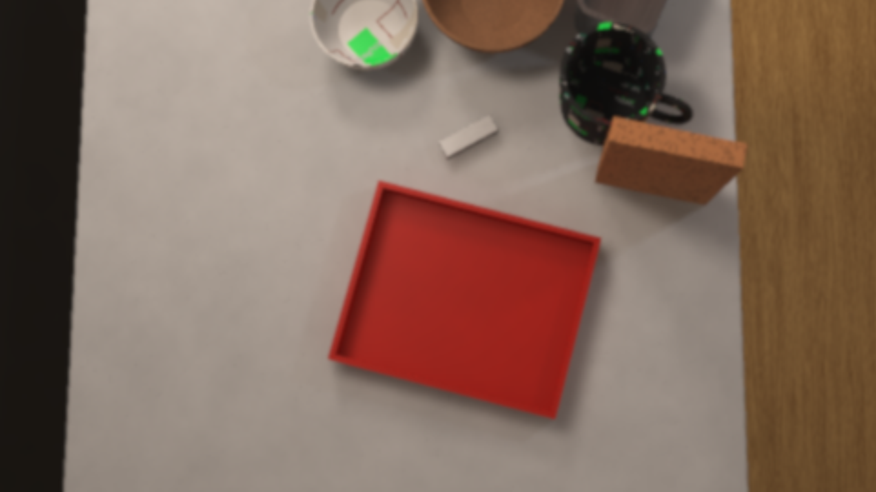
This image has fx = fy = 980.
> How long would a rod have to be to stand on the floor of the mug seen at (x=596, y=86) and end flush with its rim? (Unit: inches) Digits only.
3.4
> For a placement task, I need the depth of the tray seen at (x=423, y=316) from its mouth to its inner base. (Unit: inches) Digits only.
0.8
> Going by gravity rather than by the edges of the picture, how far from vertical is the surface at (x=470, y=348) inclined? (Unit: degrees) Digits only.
90
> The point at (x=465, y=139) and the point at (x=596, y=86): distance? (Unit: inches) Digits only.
5.7
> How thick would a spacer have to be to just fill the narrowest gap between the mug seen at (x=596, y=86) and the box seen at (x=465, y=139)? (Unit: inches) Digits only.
2.6
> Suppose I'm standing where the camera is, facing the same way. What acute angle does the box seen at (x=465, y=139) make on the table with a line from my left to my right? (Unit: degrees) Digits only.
28
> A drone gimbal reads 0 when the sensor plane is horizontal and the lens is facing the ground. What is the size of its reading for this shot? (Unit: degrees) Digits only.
10
